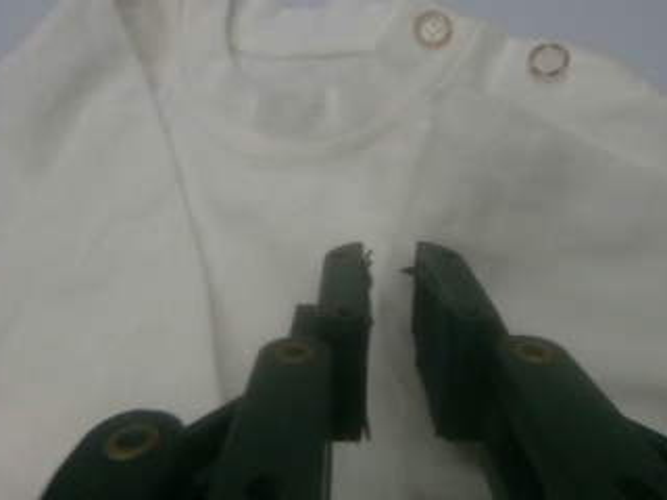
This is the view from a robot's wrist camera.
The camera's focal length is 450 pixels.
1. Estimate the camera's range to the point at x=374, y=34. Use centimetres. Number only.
15.6
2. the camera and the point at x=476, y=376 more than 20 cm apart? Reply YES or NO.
NO.
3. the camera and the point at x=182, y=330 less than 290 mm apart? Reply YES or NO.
YES.
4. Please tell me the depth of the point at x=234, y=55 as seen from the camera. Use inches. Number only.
6.7
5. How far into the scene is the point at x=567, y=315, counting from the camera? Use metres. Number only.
0.096
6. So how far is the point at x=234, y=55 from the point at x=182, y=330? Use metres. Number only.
0.104
